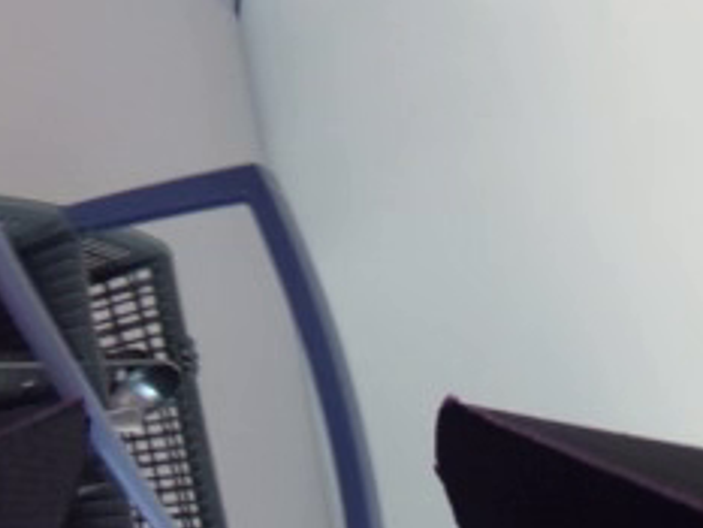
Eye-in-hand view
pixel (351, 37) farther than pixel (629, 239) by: 149 mm
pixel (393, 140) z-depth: 827 mm
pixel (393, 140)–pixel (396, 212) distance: 91 mm
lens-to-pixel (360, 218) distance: 822 mm
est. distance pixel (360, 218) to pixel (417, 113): 148 mm
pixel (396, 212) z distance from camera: 809 mm
